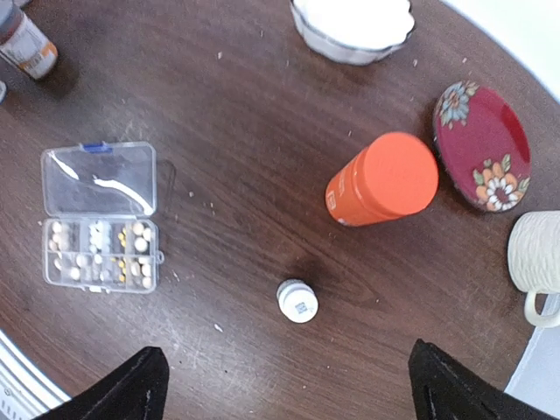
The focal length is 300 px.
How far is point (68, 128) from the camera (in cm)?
26.1
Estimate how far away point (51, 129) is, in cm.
25.9
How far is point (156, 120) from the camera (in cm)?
26.9
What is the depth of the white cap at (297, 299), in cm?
21.9
